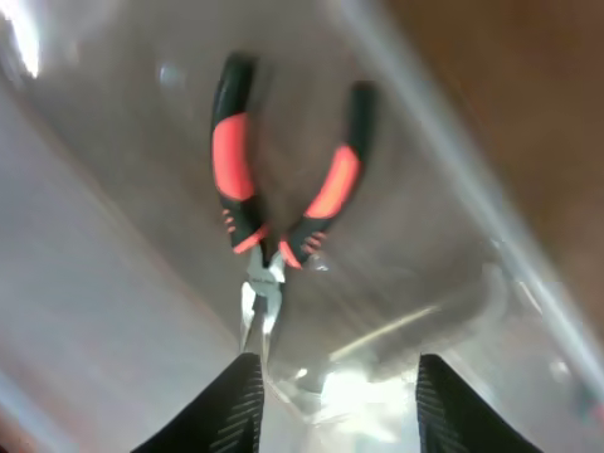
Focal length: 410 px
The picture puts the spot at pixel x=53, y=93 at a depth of 22.4 cm.
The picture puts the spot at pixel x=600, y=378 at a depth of 19.7 cm.
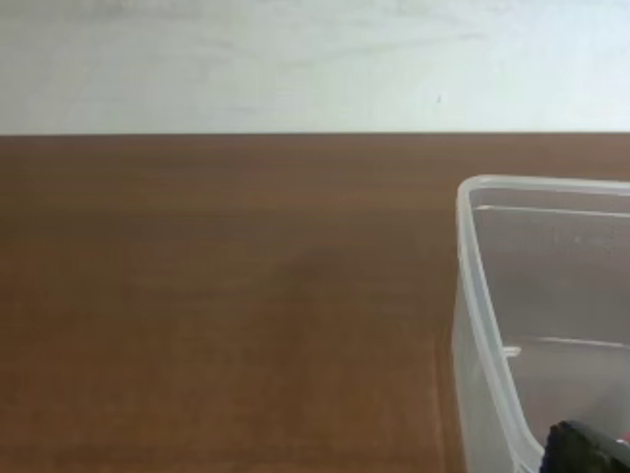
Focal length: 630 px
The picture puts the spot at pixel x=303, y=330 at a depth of 38.0 cm.
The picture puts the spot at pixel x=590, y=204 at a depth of 33.5 cm.
